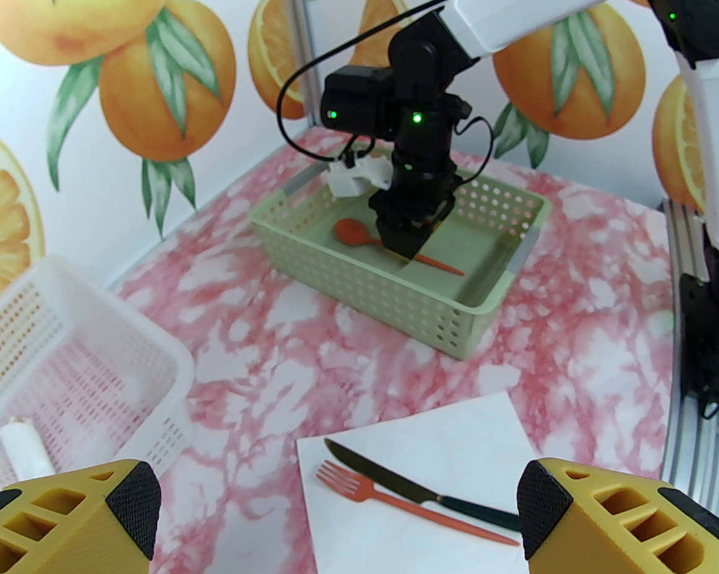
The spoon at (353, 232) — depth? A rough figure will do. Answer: 526 mm
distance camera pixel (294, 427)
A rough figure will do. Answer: 363 mm
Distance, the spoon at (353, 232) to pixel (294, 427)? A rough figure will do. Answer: 261 mm
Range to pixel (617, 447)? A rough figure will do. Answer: 308 mm
